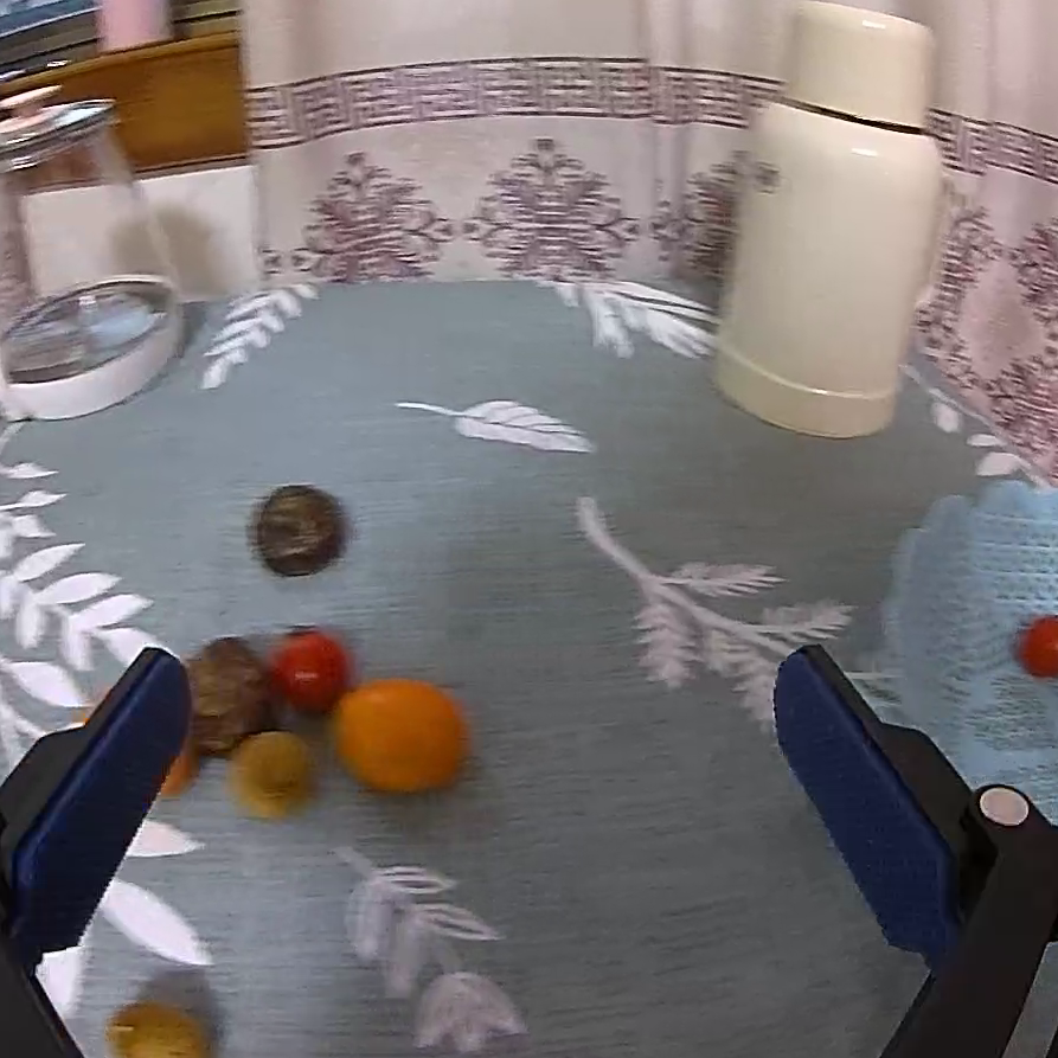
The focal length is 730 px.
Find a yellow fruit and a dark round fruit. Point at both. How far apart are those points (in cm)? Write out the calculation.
Yellow fruit: at (156, 1042), depth: about 12.6 cm
Dark round fruit: at (299, 530), depth: about 30.2 cm
Gap in the image plane: about 11.7 cm
Depth gap = 30.2 - 12.6 = 17.6 cm
Straight-line distance = sqrt(gap in the image plane^2 + depth gap^2) = sqrt(11.7^2 + 17.6^2) = 21.1 cm
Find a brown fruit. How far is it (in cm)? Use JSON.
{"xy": [228, 710], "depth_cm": 22.3}
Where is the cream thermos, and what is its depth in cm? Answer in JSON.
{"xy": [833, 233], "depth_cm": 34.5}
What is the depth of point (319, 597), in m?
0.296
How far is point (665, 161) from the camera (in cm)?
56.5
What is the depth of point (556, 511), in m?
0.336
